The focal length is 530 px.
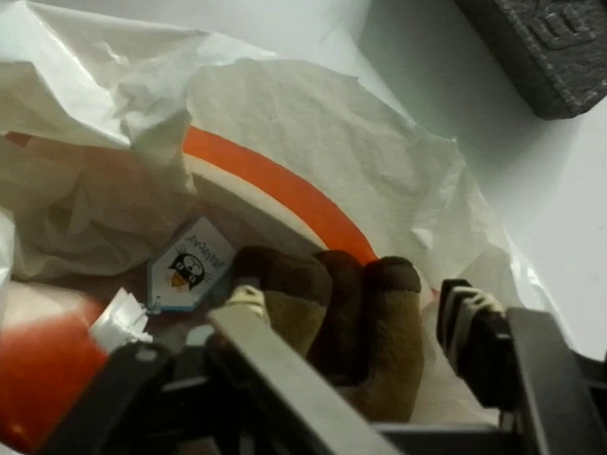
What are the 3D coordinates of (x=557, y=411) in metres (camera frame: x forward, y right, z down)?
(0.095, 0.043, 0.032)

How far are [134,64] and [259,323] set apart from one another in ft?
0.380

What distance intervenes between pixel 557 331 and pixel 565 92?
17.4cm

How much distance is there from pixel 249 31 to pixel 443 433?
0.214 metres

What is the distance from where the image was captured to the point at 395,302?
189mm

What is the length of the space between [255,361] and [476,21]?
231 mm

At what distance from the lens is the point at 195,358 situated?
12.0 cm

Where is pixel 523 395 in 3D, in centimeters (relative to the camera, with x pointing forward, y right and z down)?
(10.4, 4.2, 3.2)

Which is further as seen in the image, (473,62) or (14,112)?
(473,62)

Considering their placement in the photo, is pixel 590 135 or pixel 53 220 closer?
pixel 53 220

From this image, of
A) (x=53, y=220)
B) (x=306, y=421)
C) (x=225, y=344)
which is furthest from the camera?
(x=53, y=220)

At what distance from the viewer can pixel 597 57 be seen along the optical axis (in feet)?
0.869

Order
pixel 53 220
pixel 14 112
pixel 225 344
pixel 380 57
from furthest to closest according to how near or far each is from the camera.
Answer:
pixel 380 57
pixel 53 220
pixel 14 112
pixel 225 344

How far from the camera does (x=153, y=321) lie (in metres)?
0.238

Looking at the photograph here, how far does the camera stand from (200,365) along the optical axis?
0.382ft

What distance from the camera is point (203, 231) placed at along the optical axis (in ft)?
0.750

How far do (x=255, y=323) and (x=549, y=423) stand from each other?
6.1 cm

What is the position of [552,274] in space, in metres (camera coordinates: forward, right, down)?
(0.316, 0.142, 0.027)

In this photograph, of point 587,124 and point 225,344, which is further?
point 587,124

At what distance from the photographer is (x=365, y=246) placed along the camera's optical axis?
8.79 inches

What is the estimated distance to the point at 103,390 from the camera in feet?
0.310

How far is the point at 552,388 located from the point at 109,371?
84 millimetres

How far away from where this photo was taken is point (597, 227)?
31.5cm
